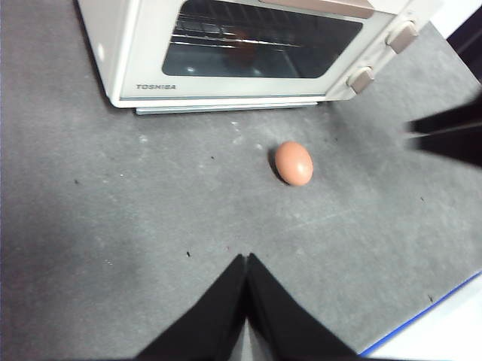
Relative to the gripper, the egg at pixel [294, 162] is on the right.
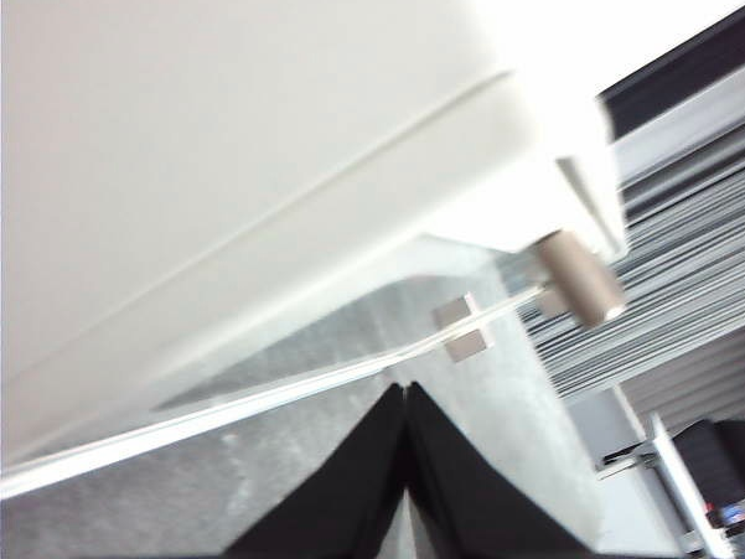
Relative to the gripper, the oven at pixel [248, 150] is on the left.
